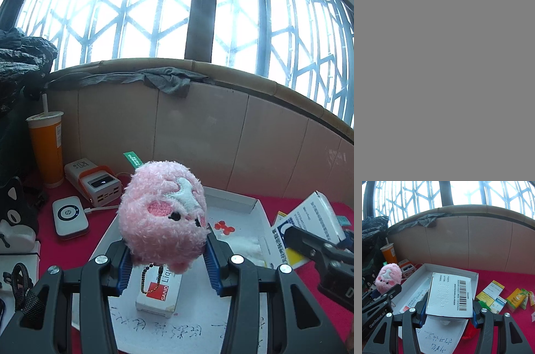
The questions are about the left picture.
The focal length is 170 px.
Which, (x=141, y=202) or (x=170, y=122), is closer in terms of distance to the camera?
(x=141, y=202)

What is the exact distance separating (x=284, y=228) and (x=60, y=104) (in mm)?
500

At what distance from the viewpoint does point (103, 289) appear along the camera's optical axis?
2.29 inches

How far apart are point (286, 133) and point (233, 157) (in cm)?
16.3

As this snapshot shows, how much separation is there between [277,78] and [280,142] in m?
0.337

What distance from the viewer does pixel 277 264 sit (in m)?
0.121

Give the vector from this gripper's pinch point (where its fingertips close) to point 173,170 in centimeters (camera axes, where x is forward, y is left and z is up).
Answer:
(-2.1, -0.4, 4.4)

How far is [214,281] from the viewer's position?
0.073 m

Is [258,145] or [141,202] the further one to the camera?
[258,145]

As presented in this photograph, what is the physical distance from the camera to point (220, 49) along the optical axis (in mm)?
447

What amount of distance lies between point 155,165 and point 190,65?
321mm

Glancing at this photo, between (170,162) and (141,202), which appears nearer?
(141,202)

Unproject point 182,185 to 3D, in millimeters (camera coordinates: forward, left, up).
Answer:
(103, -4, -6)

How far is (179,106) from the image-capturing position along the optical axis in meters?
0.339

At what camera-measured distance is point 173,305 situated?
0.461 feet

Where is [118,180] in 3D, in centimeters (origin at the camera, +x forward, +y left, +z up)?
(32.2, 11.7, -0.7)

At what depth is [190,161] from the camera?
0.396m

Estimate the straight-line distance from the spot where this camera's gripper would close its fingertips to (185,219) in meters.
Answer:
0.044

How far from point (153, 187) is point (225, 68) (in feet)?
1.210

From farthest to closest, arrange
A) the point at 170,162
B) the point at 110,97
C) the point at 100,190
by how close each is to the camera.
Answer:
the point at 110,97 > the point at 100,190 > the point at 170,162

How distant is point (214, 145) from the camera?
378 millimetres

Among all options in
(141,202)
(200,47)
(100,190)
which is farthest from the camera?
(200,47)

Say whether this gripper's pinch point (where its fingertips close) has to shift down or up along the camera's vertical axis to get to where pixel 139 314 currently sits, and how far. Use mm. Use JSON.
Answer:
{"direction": "down", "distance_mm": 121}

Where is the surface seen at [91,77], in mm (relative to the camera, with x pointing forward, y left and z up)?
(298, 192, 232)

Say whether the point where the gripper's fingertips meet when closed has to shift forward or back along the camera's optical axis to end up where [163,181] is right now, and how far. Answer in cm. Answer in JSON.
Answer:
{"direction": "back", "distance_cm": 3.1}

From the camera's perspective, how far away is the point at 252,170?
1.328 feet

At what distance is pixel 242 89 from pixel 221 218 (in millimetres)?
306
